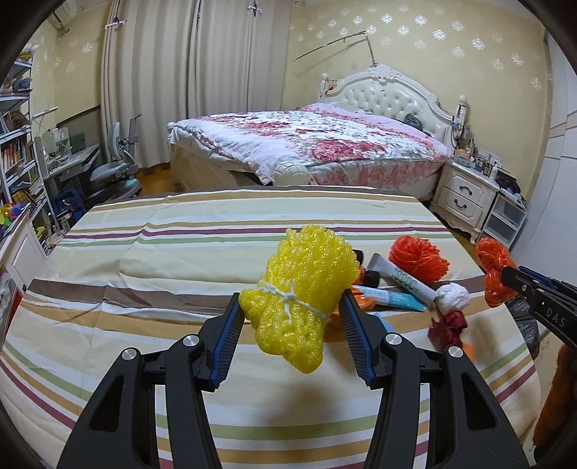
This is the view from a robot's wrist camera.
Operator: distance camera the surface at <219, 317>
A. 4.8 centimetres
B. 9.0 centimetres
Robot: B
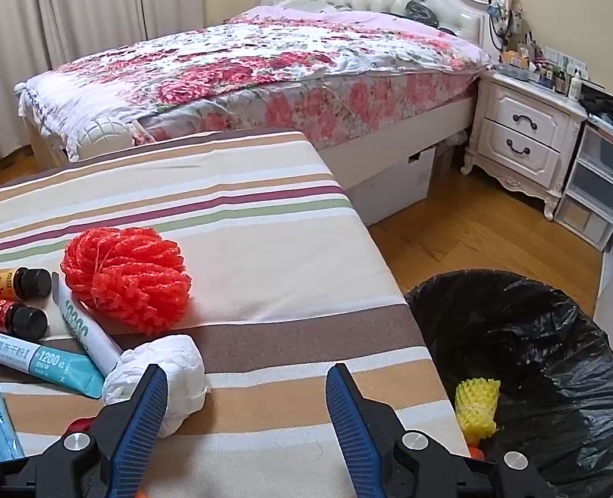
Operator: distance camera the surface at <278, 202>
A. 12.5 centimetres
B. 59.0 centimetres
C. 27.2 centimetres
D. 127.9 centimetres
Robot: C
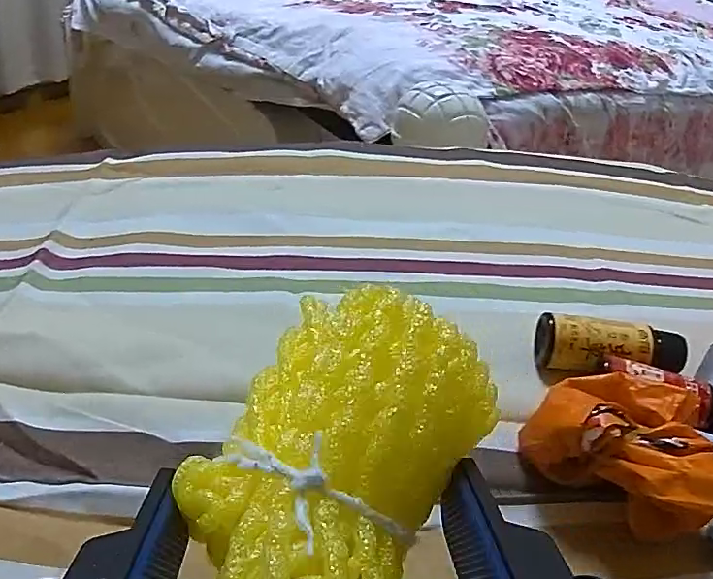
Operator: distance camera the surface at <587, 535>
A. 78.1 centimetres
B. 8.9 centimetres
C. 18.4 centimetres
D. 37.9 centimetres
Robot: C
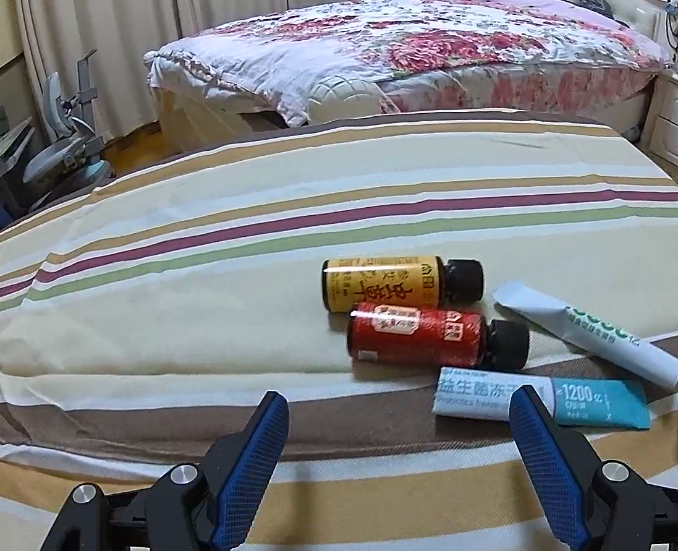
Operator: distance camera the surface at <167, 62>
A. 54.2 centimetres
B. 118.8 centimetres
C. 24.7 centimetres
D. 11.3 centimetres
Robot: B
